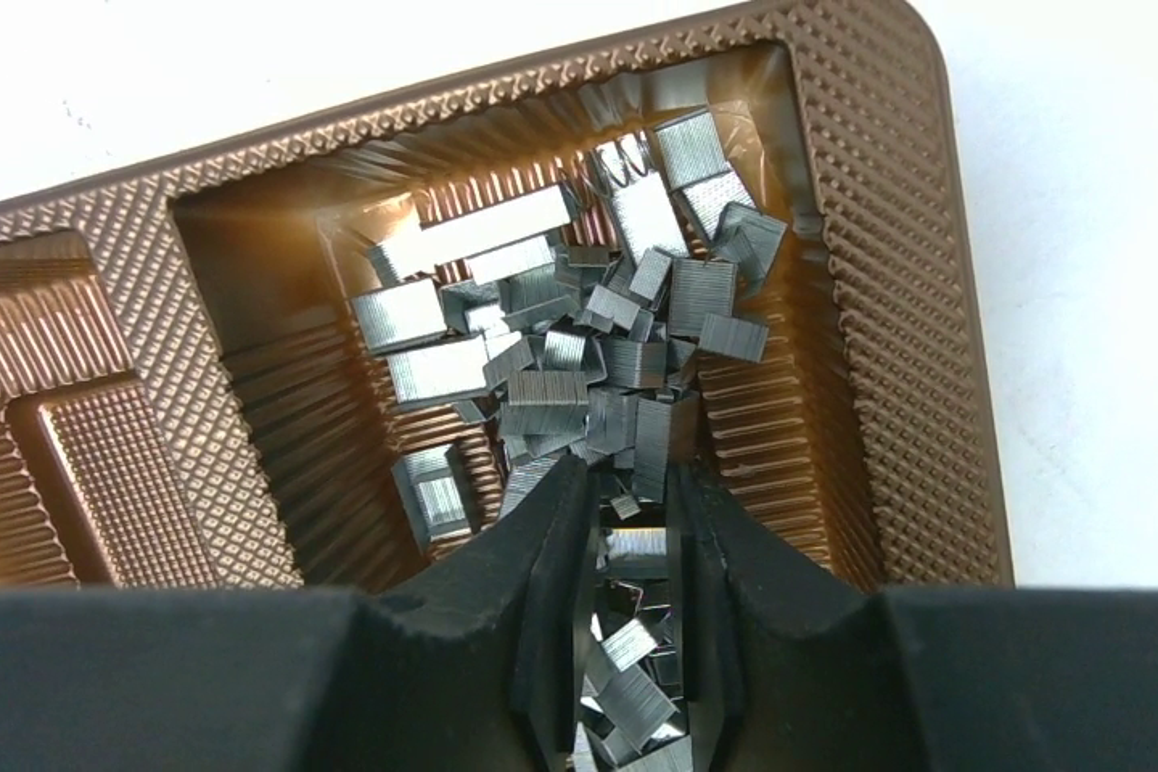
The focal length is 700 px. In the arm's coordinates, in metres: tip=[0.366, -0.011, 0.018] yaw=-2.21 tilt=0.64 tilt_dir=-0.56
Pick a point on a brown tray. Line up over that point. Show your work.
Brown tray: pixel (188, 435)
Going straight down, the gripper lands at: (631, 470)
Error right in the image ≈ -0.071 m
Error up in the image ≈ 0.017 m
Image right, in the arm's axes = (cos(yaw), sin(yaw)) = (cos(-2.21), sin(-2.21)) = (-0.597, -0.803)
Image up, in the arm's axes = (-sin(yaw), cos(yaw)) = (0.803, -0.597)
Move = error right × image right + error up × image up = -0.071 × (-0.597, -0.803) + 0.017 × (0.803, -0.597) = (0.056, 0.047) m
New position = tip + move = (0.366, -0.011) + (0.056, 0.047) = (0.422, 0.036) m
Length of the move = √(0.056² + 0.047²) = 0.073 m
Lined up already (within 0.02 m)? 0.073 ≥ 0.02, so no
